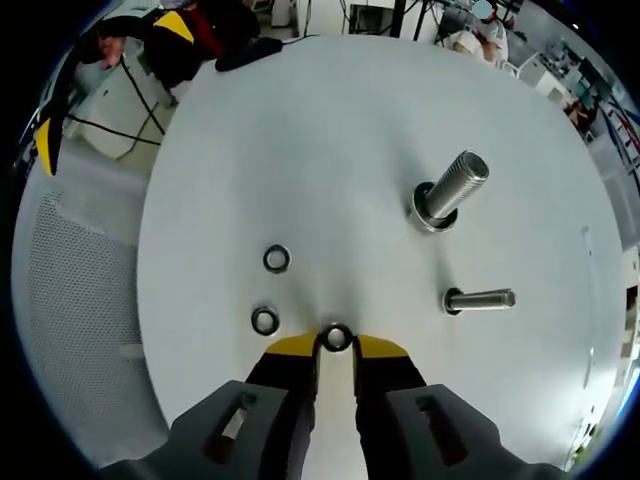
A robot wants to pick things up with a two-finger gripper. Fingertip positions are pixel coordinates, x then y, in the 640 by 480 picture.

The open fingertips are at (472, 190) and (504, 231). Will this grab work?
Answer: No

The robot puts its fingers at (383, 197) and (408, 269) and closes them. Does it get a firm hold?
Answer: No

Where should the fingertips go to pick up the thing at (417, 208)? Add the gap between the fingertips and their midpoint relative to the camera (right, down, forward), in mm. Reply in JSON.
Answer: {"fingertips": [[429, 171], [467, 215]], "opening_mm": 35, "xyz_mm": [72, -31, 109]}

